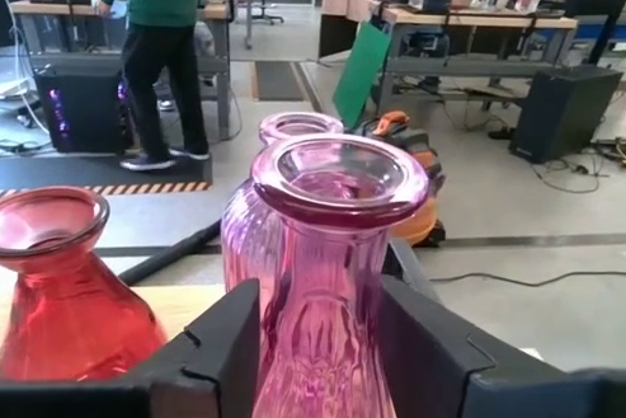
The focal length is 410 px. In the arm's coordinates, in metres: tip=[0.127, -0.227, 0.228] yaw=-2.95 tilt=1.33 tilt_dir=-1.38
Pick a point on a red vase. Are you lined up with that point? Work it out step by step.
Red vase: pixel (56, 289)
Going straight down, the gripper lands at: (319, 294)
Error right in the picture ≈ -0.089 m
Error up in the picture ≈ 0.026 m
Picture right, in the arm's axes = (cos(yaw), sin(yaw)) = (cos(-2.95), sin(-2.95)) = (-0.982, -0.190)
Picture up, in the arm's axes = (-sin(yaw), cos(yaw)) = (0.190, -0.982)
Move = error right × picture right + error up × picture up = -0.089 × (-0.982, -0.190) + 0.026 × (0.190, -0.982) = (0.092, -0.009) m
New position = tip + move = (0.127, -0.227) + (0.092, -0.009) = (0.219, -0.236) m
Length of the move = √(0.092² + (-0.009)²) = 0.092 m
Lined up (within 0.02 m)? 0.092 ≥ 0.02, so no
